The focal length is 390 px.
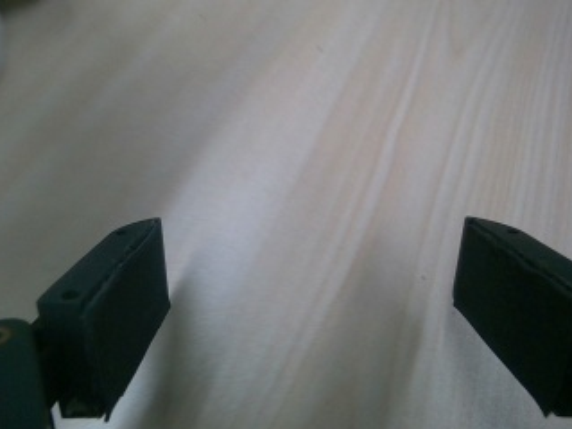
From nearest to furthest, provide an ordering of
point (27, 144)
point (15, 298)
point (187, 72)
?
point (15, 298) → point (27, 144) → point (187, 72)

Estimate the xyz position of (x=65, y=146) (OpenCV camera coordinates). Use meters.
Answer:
(-0.077, -0.024, 0.132)

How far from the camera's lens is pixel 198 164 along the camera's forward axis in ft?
0.438

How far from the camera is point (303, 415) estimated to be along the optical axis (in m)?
0.101

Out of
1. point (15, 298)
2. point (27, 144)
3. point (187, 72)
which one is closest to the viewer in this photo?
point (15, 298)

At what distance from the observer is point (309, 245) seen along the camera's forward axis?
12.3 centimetres

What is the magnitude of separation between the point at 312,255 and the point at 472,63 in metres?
0.115

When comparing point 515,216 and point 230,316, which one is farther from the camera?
point 515,216

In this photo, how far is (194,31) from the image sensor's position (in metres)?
0.164

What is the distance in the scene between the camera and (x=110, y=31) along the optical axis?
0.160 m

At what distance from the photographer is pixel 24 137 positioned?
13.2 cm

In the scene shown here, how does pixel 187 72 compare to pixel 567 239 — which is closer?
pixel 567 239

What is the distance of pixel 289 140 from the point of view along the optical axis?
0.141 m

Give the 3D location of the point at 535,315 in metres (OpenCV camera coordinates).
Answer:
(0.047, 0.019, 0.074)

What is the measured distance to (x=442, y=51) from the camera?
17.0 cm

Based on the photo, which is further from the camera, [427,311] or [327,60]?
[327,60]

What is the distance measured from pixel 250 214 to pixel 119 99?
0.226ft

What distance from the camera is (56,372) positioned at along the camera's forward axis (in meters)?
0.059

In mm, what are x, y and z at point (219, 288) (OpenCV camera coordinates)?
(-20, 22, 115)

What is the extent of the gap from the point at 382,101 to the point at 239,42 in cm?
6.5

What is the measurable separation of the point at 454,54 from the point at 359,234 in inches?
3.92

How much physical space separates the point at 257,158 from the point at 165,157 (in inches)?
1.25
